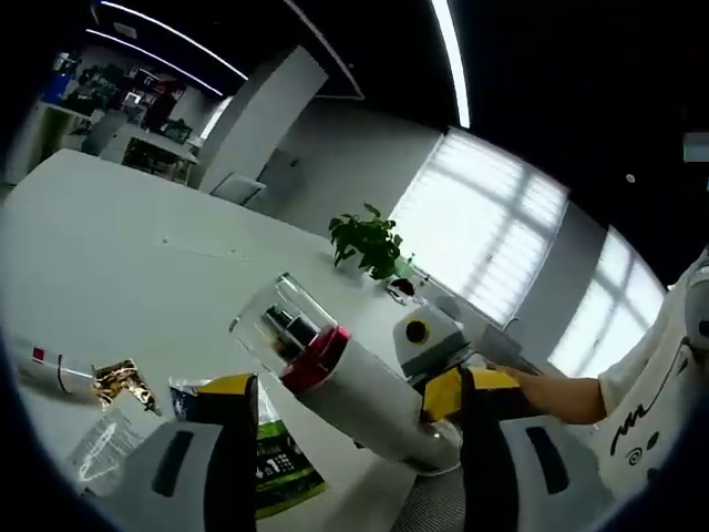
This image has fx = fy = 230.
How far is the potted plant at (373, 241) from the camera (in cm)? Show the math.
Real span ≈ 35.1 cm
Edge pixels: (329, 227), (398, 250)
Span in pixels = sqrt((398 - 329)^2 + (250 - 227)^2) = 73 px
Distance from the camera = focal length * real span / span in pixels = 230 * 35.1 / 73 = 110.6 cm
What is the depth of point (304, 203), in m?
3.039
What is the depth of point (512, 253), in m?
2.085
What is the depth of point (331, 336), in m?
0.105
